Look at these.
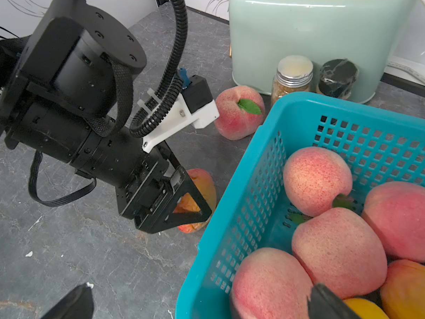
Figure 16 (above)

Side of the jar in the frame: right.
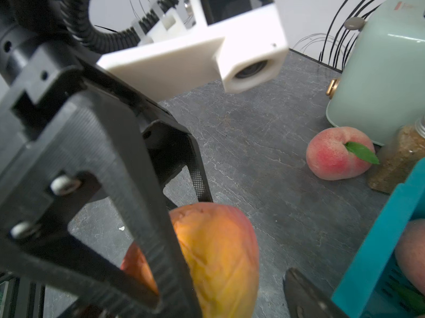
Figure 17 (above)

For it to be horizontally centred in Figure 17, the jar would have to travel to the left.
